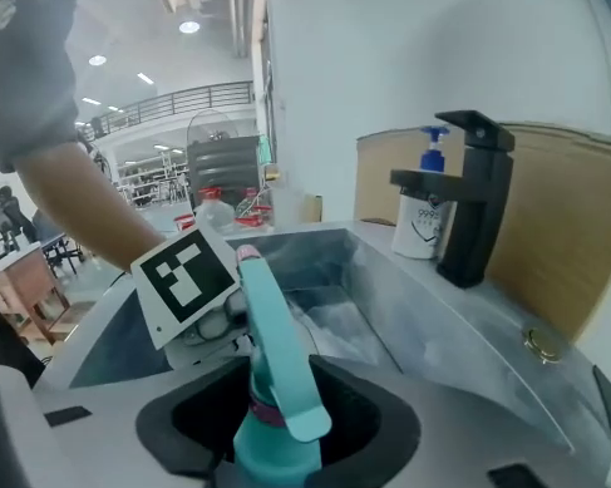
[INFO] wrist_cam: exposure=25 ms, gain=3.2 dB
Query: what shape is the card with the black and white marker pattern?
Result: Square
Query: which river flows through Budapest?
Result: The Danube flows through Budapest.
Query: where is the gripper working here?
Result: At a grey sink
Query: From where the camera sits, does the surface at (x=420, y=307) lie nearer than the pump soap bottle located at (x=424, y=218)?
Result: yes
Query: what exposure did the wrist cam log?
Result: The wrist cam logged an exposure of 25 ms.
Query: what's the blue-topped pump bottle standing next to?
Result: The black faucet
